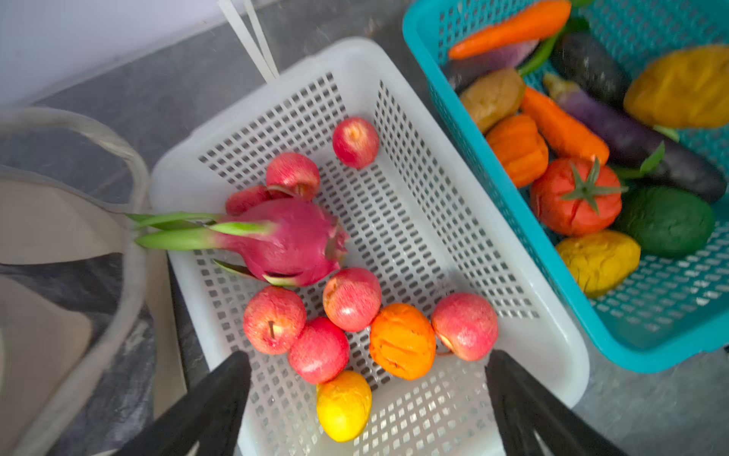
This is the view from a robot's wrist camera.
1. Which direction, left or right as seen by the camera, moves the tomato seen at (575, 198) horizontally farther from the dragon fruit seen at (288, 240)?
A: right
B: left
A: right
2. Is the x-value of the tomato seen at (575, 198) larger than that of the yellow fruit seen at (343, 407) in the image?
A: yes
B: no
A: yes
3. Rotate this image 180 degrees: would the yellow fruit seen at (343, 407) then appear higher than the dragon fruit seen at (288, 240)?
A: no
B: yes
B: yes
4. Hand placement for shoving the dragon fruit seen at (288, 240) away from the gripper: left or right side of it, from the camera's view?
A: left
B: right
B: right
